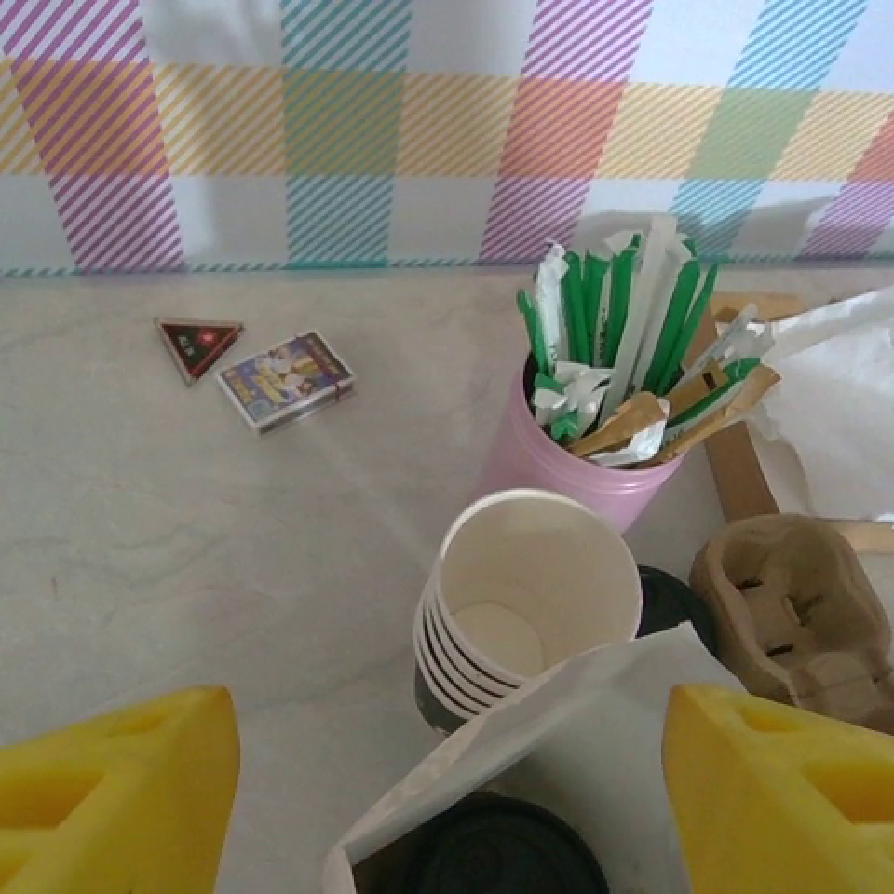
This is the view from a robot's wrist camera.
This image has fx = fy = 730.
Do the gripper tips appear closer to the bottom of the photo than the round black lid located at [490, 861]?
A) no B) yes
A
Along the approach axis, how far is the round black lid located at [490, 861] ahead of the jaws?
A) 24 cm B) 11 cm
B
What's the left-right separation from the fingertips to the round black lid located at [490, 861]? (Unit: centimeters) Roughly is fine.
right: 2 cm
